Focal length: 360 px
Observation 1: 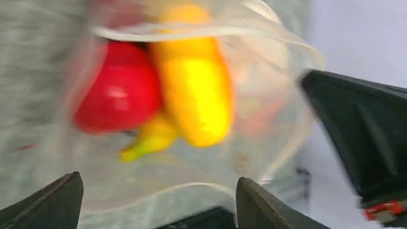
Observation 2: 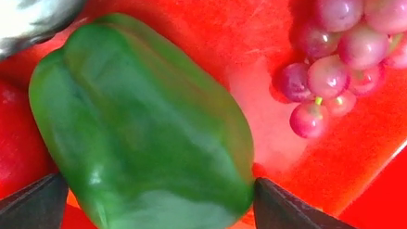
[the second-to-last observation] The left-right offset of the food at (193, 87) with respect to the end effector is 1.9 cm right.
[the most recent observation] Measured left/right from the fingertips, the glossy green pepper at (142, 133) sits 0.4 cm left.
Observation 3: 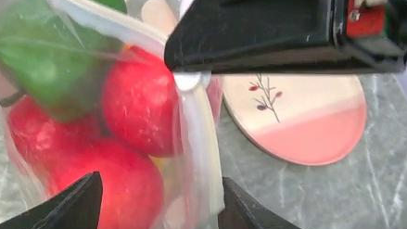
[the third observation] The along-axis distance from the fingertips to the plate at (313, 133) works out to 21.3 cm.
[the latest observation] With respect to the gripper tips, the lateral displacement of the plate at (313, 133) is 17.8 cm right.
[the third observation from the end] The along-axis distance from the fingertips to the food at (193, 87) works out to 11.4 cm.
